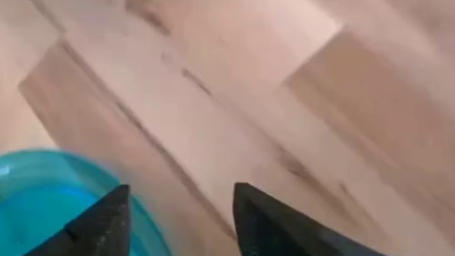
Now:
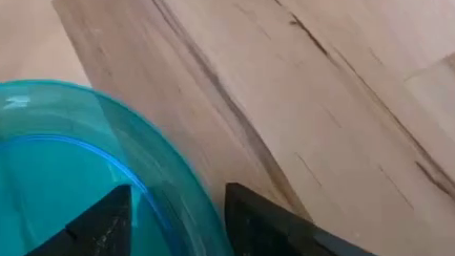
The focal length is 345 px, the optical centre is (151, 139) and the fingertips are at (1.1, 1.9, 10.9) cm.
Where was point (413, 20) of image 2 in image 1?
[261, 56]
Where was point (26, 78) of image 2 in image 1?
[12, 149]
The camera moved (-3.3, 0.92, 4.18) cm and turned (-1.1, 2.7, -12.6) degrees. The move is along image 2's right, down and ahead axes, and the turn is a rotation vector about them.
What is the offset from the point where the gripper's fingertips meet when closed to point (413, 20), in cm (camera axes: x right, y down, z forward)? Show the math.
Same point in image 1: (261, 56)
Lens distortion: small
Corrected for the turn = (261, 56) rotated by (1.1, -2.7, 12.6) degrees = (260, 74)
Parallax in x = 260 − 413 = -153 px
Pixels from centre = 260 − 151 = 109 px
Depth = (focal length × move right − pixels from centre × move ahead) ÷ parallax = (345 × (-3.3) − 109 × 4.18) ÷ (-153) = (-1138.5 − 455.62) ÷ (-153) = -1594.12 ÷ (-153) = 10.4 cm
Right of the camera = (x − centre x) × depth ÷ focal length = (413 − 151) × 10.4 ÷ 345 = 7.9 cm
Down from the camera = (y − centre y) × depth ÷ focal length = (20 − 139) × 10.4 ÷ 345 = -3.6 cm
Offset = (right, down, depth) − fingertips = (7.9, -3.6, 10.4) − (1.1, 1.9, 10.9) = (6.8, -5.5, -0.5) cm
Would the fingertips close on that exact spot? no
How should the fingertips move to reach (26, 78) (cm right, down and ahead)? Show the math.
Same point in image 1: (12, 149)
Lens distortion: small
Corrected for the turn = (12, 149) rotated by (1.1, -2.7, 12.6) degrees = (-5, 110)
Parallax in y = 110 − 78 = 32 px
Pixels from centre = 110 − 139 = -29 px
Depth = (focal length × move down − pixels from centre × move ahead) ÷ parallax = (345 × 0.92 − (-29) × 4.18) ÷ 32 = (317.4 − (-121.22)) ÷ 32 = 438.62 ÷ 32 = 13.7 cm
Right of the camera = (x − centre x) × depth ÷ focal length = (26 − 151) × 13.7 ÷ 345 = -5.0 cm
Down from the camera = (y − centre y) × depth ÷ focal length = (78 − 139) × 13.7 ÷ 345 = -2.4 cm
Offset = (right, down, depth) − fingertips = (-5.0, -2.4, 13.7) − (1.1, 1.9, 10.9) = (-6.1, -4.3, 2.8) cm
Would the fingertips close on that exact spot? no
